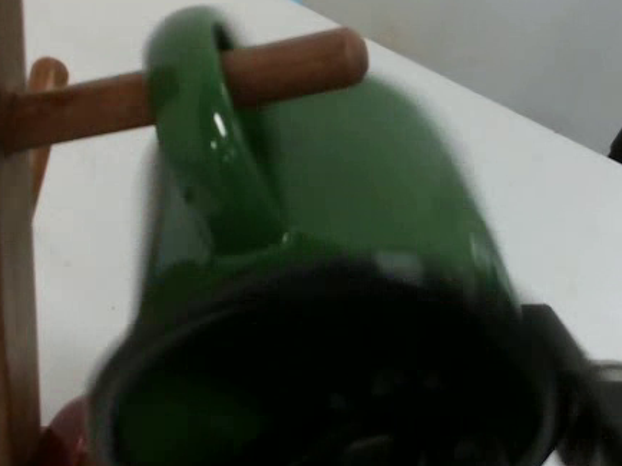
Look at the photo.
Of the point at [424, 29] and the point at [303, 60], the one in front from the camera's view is the point at [303, 60].
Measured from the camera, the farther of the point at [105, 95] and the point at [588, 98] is the point at [588, 98].
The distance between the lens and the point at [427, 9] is 43.9 inches.
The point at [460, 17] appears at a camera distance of 43.6 inches.
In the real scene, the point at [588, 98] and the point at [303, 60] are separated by 41.1 inches, point to point.
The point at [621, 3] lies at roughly 39.9 inches from the camera.
